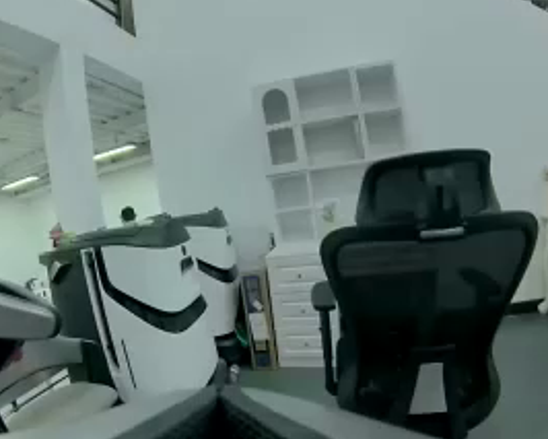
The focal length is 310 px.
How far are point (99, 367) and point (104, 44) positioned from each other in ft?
7.754

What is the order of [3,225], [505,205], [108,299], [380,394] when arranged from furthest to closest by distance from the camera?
[3,225] → [505,205] → [108,299] → [380,394]

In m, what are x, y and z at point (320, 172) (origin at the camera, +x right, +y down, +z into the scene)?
(0.333, -0.338, 2.230)

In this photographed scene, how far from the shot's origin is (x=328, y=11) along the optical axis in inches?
84.72

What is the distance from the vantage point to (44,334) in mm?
167

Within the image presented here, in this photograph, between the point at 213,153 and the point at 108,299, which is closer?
the point at 108,299

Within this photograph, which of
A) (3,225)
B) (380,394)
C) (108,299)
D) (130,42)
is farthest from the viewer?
(3,225)

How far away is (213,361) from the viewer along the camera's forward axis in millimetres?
1562

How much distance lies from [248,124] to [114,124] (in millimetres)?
2738

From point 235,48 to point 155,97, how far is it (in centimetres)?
85.2

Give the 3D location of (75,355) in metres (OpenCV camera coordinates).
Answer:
(-0.874, 0.607, 1.134)

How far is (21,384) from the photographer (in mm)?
1115

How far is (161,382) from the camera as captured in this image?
1227 millimetres

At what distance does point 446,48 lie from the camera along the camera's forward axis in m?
2.035

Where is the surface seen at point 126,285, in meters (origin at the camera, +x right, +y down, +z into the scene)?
(-0.618, 0.278, 1.198)

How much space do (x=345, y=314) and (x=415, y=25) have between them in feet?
7.398

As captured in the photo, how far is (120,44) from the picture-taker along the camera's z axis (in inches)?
91.04

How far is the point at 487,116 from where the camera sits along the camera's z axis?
204.3 cm

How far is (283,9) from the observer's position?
2.222m

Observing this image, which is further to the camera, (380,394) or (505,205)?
(505,205)

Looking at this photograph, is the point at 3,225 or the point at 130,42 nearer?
the point at 130,42

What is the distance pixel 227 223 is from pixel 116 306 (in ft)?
4.174

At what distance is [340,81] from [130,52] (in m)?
1.847
